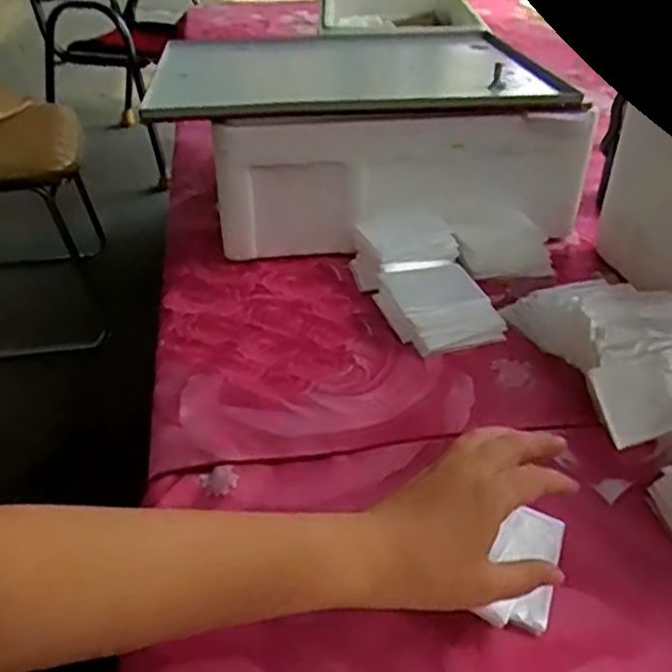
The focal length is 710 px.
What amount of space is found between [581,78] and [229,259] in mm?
861

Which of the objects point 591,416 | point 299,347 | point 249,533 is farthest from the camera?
point 299,347

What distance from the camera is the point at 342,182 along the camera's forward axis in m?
0.71

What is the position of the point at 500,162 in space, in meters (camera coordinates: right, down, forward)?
(0.179, -0.190, 0.777)

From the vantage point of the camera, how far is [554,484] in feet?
1.29

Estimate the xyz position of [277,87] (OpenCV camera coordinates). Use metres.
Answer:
(-0.070, -0.295, 0.845)

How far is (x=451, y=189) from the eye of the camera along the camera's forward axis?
2.560 ft

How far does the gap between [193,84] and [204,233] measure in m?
0.17

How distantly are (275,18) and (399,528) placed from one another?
1.51 metres

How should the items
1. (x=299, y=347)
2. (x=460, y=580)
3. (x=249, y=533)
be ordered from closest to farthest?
(x=249, y=533) < (x=460, y=580) < (x=299, y=347)

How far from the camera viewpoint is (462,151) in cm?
75.0

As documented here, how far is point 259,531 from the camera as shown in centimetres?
32.5

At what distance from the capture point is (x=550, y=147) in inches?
28.34

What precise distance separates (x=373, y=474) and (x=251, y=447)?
0.304ft

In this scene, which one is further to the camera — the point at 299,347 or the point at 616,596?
the point at 299,347

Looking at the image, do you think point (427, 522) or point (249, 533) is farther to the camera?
point (427, 522)

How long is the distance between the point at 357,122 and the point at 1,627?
522 millimetres

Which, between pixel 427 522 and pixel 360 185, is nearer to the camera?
pixel 427 522

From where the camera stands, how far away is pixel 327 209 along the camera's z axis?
731mm

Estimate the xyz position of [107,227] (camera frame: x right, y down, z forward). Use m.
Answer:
(-0.643, -0.307, 2.007)

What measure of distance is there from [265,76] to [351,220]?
0.23 meters

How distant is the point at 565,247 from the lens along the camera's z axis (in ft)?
2.56

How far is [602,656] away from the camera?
0.39 m
